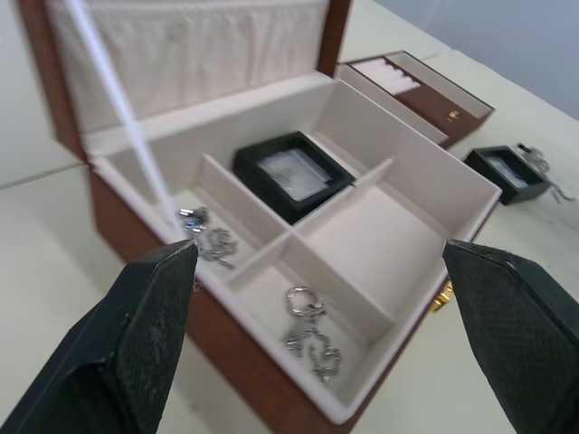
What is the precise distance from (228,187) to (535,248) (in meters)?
0.287

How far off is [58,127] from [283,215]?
13.4cm

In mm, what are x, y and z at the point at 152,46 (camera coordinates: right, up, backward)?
(-76, 92, -195)

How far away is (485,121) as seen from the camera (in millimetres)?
465

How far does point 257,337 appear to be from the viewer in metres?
0.135

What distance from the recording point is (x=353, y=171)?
31.2 centimetres

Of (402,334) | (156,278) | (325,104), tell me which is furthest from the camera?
(325,104)

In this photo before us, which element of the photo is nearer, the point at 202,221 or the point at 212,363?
the point at 212,363

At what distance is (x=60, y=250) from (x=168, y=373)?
0.155 m

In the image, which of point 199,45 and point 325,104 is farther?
point 325,104

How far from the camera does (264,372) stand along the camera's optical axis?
141 mm

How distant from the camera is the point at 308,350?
0.636 feet

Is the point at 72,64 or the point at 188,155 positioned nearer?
the point at 72,64

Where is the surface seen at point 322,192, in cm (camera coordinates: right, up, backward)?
(2.3, 1.6, -25.8)

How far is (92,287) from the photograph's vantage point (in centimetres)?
18.7

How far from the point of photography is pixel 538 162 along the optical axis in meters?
0.451

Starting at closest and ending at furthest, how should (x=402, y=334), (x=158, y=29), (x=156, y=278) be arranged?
(x=156, y=278), (x=402, y=334), (x=158, y=29)

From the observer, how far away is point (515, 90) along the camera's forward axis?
0.636 metres

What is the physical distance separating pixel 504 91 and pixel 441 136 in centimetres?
34.9

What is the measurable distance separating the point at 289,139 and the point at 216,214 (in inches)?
3.75

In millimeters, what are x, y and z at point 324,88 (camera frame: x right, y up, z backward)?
(28, 106, -301)

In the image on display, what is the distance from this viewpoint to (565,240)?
354 millimetres

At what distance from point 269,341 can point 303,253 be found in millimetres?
82
